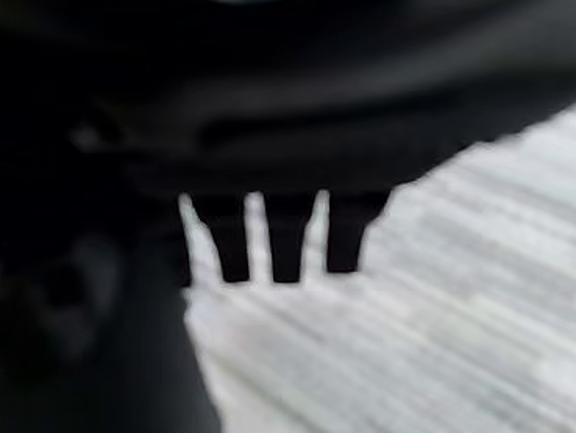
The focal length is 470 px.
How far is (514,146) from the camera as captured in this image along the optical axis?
0.76m

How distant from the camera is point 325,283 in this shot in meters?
0.66

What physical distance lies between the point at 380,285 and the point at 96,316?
1.998ft

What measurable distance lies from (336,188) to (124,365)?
42 mm

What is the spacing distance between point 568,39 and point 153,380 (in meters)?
0.07

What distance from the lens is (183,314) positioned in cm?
8.3

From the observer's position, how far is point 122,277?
6.9 centimetres

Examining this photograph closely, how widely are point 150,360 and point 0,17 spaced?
0.162 feet

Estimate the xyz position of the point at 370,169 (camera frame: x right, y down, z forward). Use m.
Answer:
(0.012, -0.006, 0.069)

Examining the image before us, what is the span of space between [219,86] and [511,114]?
0.04m

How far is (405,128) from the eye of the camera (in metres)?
0.06

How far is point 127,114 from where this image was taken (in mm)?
58

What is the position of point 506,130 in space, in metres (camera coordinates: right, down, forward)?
(0.028, -0.011, 0.063)

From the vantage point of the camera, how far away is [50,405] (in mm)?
63

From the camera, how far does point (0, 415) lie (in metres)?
0.06

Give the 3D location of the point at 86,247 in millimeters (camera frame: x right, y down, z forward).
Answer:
(-28, 4, 64)

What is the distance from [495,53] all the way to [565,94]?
14mm

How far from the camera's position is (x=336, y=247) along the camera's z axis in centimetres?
13.6
